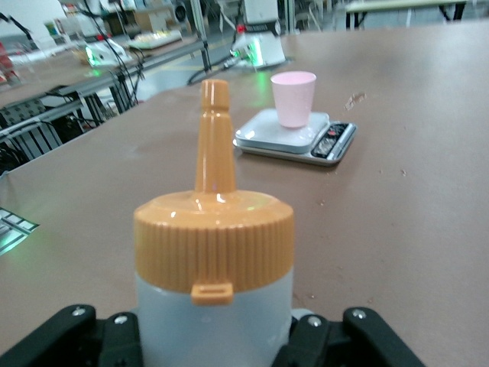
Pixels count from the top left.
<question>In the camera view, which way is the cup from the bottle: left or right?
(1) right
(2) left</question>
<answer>1</answer>
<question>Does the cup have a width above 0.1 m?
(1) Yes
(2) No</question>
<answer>2</answer>
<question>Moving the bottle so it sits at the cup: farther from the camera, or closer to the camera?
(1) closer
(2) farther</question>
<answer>2</answer>
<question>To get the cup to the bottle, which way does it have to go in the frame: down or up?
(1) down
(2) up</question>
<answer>1</answer>
